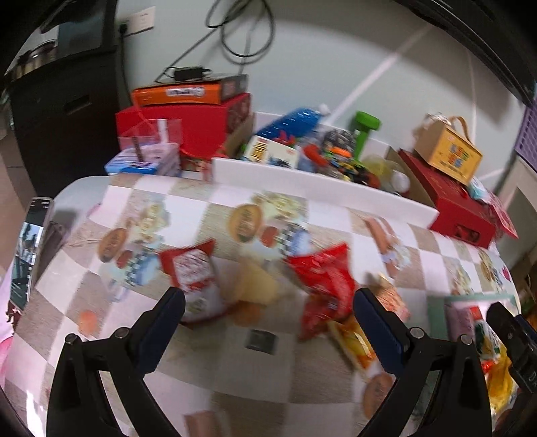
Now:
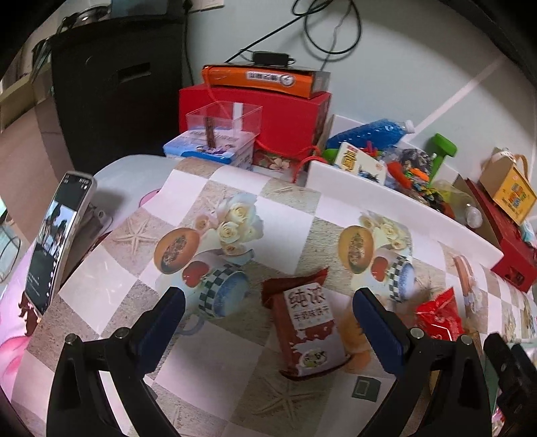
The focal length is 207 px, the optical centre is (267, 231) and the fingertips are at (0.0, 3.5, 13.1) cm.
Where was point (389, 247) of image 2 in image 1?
[280, 217]
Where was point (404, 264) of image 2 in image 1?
[298, 230]
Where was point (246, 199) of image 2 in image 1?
[157, 199]
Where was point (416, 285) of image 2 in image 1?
[312, 247]
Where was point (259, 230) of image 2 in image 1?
[167, 220]
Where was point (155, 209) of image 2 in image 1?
[97, 218]
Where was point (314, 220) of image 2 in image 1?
[208, 205]
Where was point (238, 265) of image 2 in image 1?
[152, 248]
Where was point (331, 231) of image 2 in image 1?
[222, 211]
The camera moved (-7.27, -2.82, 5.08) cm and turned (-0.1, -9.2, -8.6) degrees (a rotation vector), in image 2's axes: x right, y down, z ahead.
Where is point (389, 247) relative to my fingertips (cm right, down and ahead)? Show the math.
In image 1: (280, 217)
Lens distortion: too large to triangulate
Depth ≈ 19.2 cm
Right of the camera ≈ 13.0 cm
Down from the camera ≈ 1.7 cm
From the fingertips = (right, down, depth) − fingertips = (13.0, 1.7, 19.2) − (0.0, 3.5, 13.1) = (13.0, -1.8, 6.1) cm
If I closed now, would that point be between the fingertips? no
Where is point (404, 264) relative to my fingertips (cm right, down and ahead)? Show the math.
In image 1: (298, 230)
Lens distortion: too large to triangulate
Depth ≈ 18.3 cm
Right of the camera ≈ 14.6 cm
Down from the camera ≈ 3.5 cm
From the fingertips = (right, down, depth) − fingertips = (14.6, 3.5, 18.3) − (0.0, 3.5, 13.1) = (14.6, 0.0, 5.2) cm
If I closed now, would that point be between the fingertips? no
